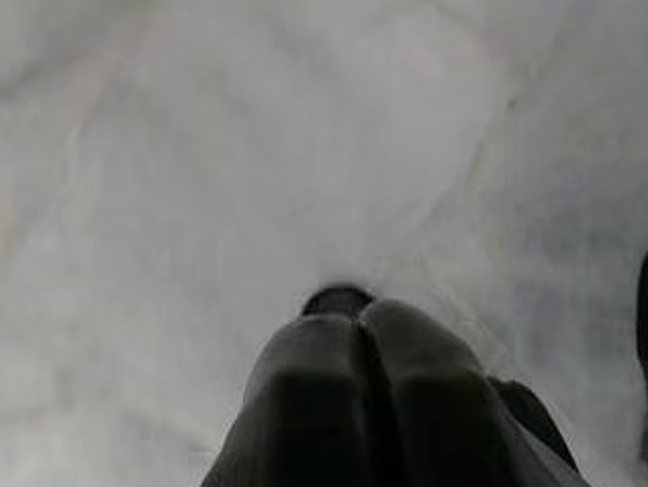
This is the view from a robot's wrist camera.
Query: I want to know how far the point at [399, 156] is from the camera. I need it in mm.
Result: I'd estimate 646 millimeters.
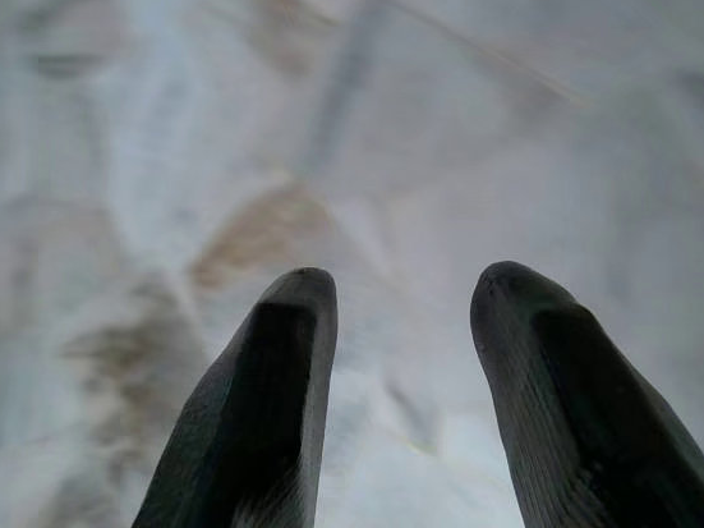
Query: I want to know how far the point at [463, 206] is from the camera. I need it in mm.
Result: I'd estimate 807 millimeters.
